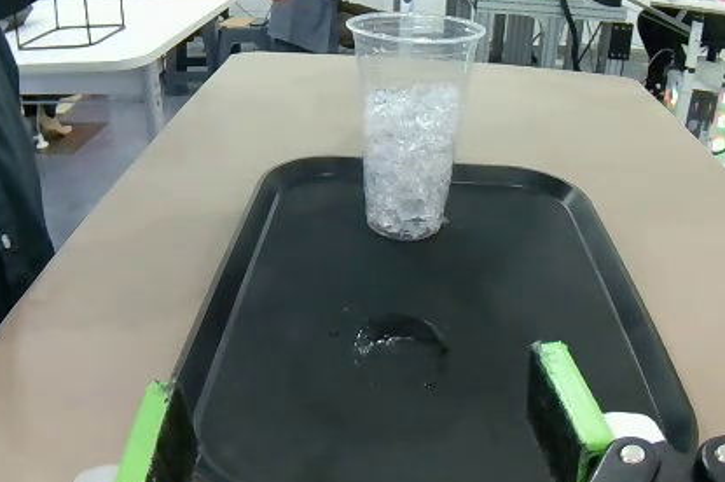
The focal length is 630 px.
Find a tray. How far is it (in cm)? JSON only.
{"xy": [516, 280], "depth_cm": 40.5}
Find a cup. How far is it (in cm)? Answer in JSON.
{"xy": [411, 128], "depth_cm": 40.2}
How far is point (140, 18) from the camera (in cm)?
107.0
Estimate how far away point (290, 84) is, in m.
0.757
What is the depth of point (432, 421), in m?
0.297
